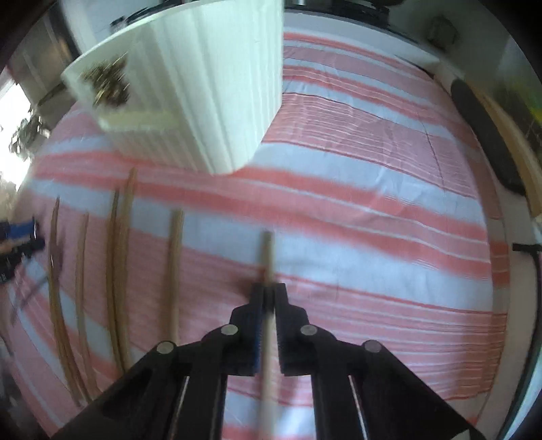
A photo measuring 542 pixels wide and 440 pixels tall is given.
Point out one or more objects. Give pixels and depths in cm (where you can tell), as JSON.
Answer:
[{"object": "white ribbed utensil holder", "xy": [210, 84], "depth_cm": 8.2}, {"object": "wooden board", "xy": [513, 144]}]

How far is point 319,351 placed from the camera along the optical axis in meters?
0.062

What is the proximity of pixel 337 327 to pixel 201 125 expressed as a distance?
146 millimetres

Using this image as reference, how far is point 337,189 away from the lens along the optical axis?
0.477 feet

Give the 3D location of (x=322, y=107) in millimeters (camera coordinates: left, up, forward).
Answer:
(-56, 128, 179)

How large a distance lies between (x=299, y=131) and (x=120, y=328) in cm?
21.7

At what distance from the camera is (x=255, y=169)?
0.154 m

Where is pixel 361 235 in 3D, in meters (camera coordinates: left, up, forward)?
(-0.064, -0.001, 0.133)

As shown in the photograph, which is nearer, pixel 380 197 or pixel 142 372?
pixel 142 372

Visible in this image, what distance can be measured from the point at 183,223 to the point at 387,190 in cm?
15.8

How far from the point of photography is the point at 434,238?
0.127 meters

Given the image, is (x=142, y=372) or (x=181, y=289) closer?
(x=142, y=372)

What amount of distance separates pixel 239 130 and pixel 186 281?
0.106 m

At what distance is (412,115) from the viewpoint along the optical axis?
7.12 inches

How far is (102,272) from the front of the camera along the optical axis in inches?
5.03

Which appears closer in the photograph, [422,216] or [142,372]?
[142,372]

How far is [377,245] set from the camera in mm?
130

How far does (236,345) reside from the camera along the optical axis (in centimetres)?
7.0
